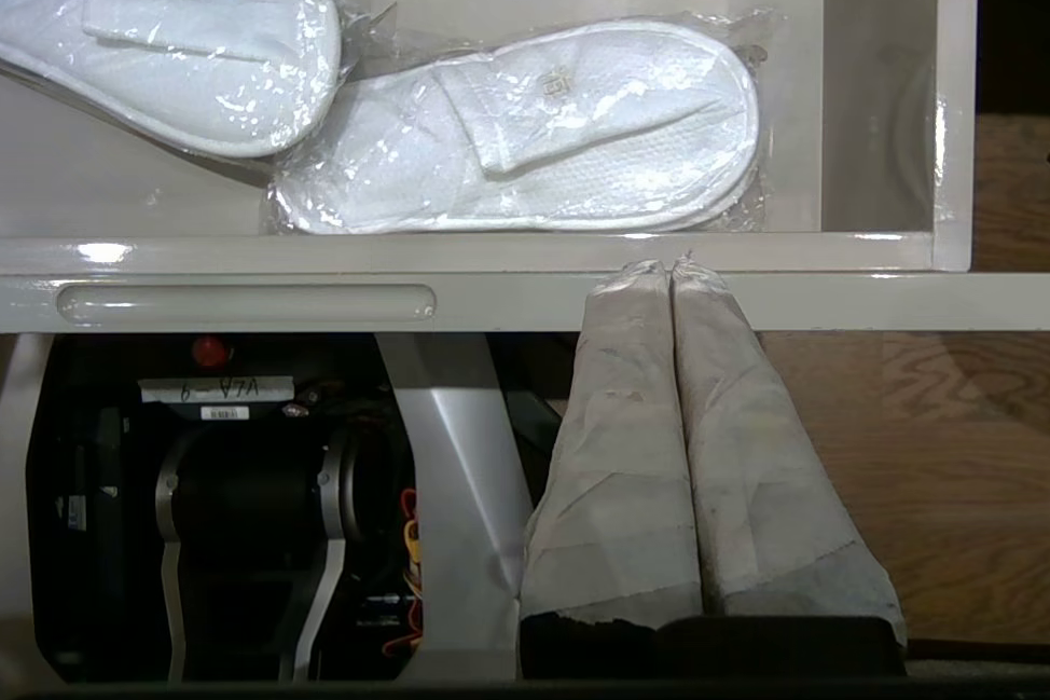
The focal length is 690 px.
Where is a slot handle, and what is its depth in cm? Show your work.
Location: (243, 304)
Endpoints: (57, 309), (433, 307)
Apparent size = sqrt((433 - 57)**2 + (309 - 307)**2) = 376 px
Physical size ~ 11.7 cm
Distance from the camera = focal length * physical size / apparent size = 690 * 11.7 / 376 = 21.5 cm
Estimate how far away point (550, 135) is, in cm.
36.2
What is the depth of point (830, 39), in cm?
38.3
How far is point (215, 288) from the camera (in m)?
0.21
